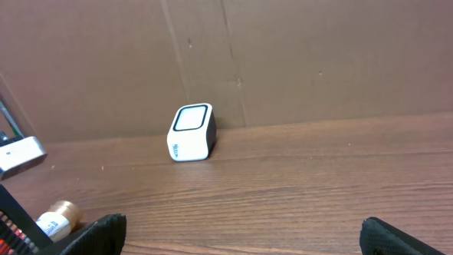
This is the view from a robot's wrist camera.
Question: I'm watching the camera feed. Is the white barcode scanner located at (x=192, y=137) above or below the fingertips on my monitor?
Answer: above

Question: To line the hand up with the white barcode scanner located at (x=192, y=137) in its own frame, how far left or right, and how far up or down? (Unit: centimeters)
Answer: 10.9 cm left; 14.4 cm down

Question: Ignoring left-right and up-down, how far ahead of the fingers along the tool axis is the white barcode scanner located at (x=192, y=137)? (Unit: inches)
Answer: about 15.7 in

